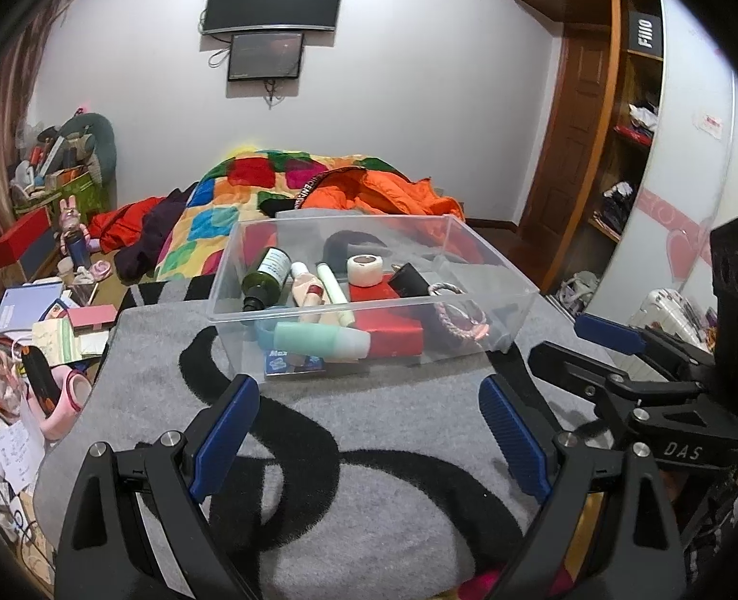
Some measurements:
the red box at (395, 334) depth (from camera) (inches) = 8.4
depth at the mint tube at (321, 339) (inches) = 7.8
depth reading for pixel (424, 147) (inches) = 70.1
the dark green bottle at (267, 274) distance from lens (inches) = 10.5
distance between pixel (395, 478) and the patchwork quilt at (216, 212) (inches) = 28.6
